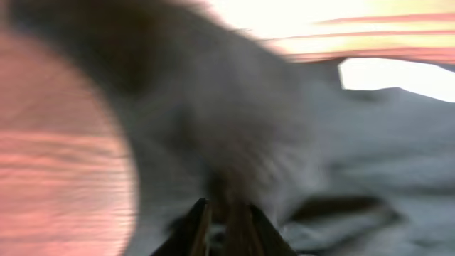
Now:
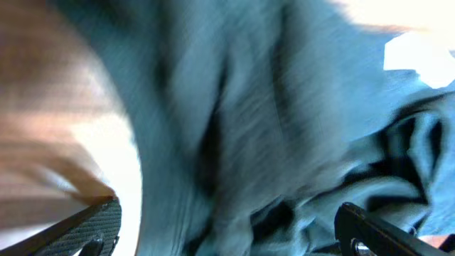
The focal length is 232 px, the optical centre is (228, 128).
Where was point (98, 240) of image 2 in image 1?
on the gripper
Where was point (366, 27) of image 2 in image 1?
[309, 55]
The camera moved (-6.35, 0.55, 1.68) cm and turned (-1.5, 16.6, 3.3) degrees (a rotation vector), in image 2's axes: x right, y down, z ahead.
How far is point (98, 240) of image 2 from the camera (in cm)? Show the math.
In image 1: it moves with the camera, so can't triangulate
Depth by eye ~ 8.2 cm
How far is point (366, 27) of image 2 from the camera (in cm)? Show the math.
In image 1: (309, 55)
Lens distortion: small
Without the rotation = (309, 55) rotated by (1.5, -16.6, -3.3) degrees = (235, 50)
Parallax in x = 235 - 366 = -131 px
Pixels from centre = 235 - 228 = 7 px
Depth = (focal length * move right - pixels from centre * move ahead) / parallax = (232 * (-6.35) - 7 * 1.68) / (-131) = (-1473.2 - 11.76) / (-131) = -1484.96 / (-131) = 11.3 cm
